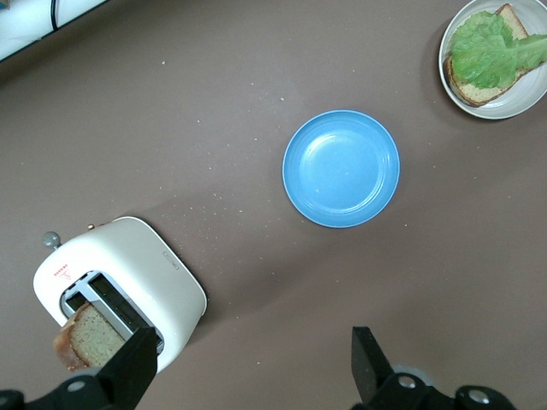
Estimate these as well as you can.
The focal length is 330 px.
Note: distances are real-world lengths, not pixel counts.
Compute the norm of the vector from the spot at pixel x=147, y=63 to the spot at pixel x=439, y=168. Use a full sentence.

The segment joining the spot at pixel x=147, y=63 and the spot at pixel x=439, y=168 has a length of 0.534 metres.

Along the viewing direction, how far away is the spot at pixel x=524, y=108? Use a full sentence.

The spot at pixel x=524, y=108 lies at roughly 0.548 metres from the camera.

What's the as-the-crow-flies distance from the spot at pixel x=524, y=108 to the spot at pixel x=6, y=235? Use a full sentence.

The actual distance between the spot at pixel x=524, y=108 and the spot at pixel x=6, y=235 is close to 0.928 metres.

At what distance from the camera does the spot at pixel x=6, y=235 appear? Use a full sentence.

The distance from the camera to the spot at pixel x=6, y=235 is 0.594 metres.

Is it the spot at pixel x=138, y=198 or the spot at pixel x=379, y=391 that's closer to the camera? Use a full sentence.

Looking at the spot at pixel x=138, y=198 and the spot at pixel x=379, y=391, what sits nearer the lens is the spot at pixel x=379, y=391.

